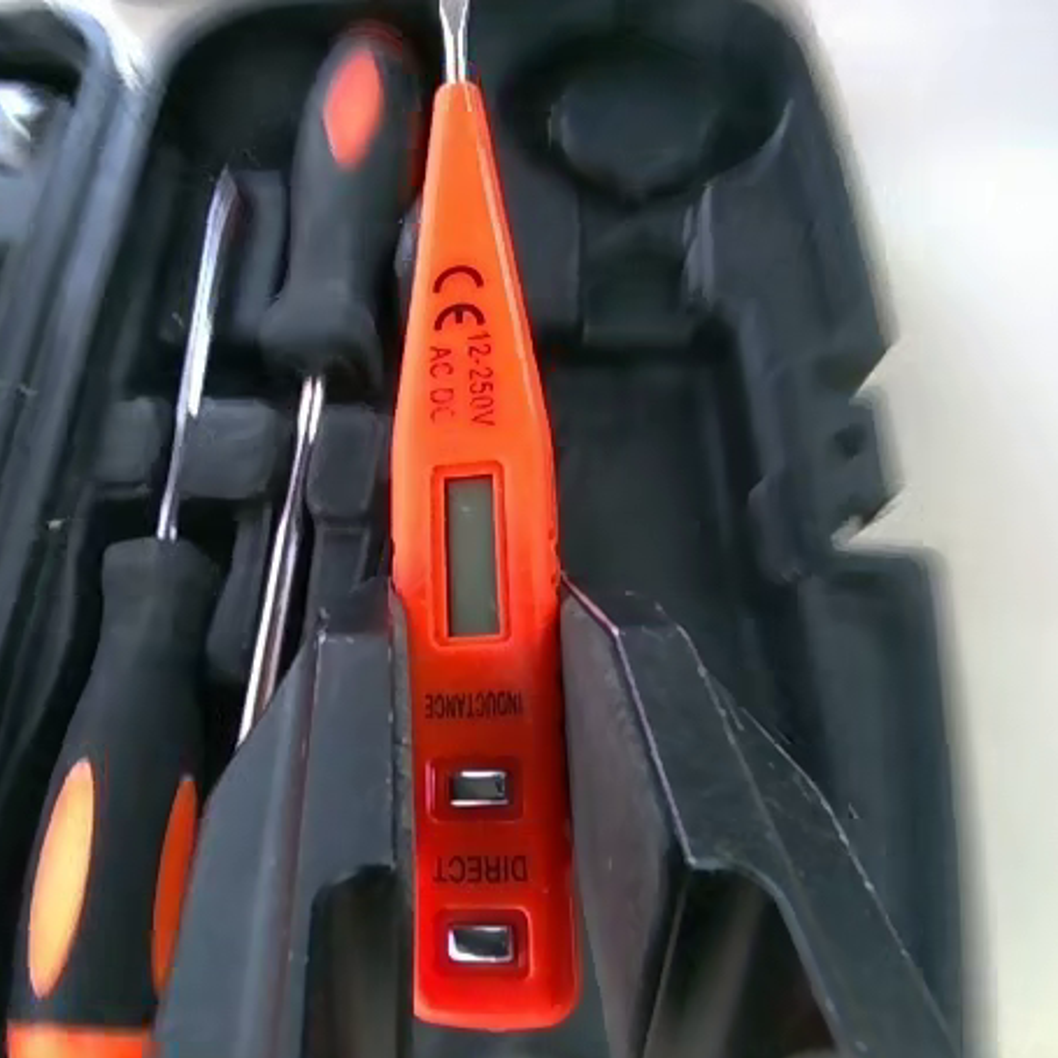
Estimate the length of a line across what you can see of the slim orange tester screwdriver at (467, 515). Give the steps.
Real size ≈ 1.7 cm
Opposite edges: (393, 519), (553, 512)
Size in pixels = √((553 - 393)² + (519 - 512)²) = 160 px
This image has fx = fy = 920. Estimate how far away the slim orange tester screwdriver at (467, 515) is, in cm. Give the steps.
Distance from the camera = focal length × real size / size in pixels = 920 × 1.7 / 160 = 9.8 cm
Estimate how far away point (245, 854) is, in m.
0.061
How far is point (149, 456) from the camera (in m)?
0.163
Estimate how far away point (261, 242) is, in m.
0.191
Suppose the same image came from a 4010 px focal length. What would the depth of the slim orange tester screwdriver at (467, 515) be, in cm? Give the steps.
Distance from the camera = focal length × real size / size in pixels = 4010 × 1.7 / 160 = 42.6 cm
